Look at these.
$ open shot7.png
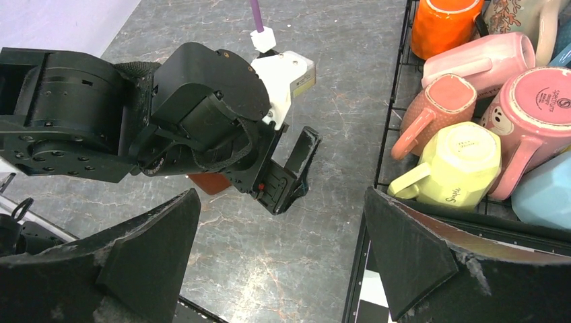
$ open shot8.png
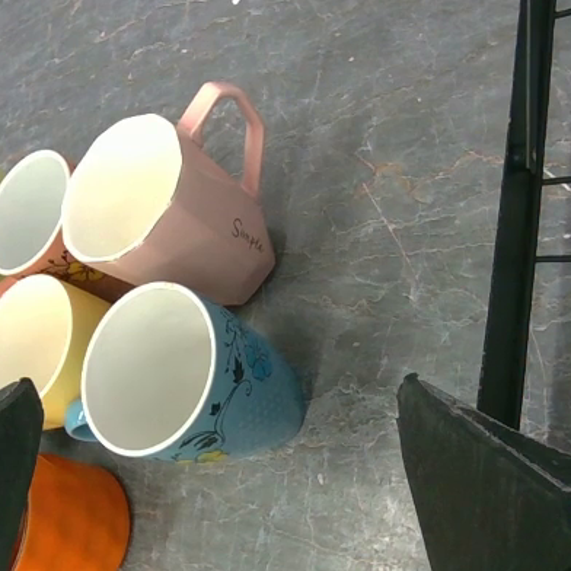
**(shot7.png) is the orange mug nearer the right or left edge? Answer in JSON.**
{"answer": "right"}

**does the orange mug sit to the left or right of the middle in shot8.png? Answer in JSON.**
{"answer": "left"}

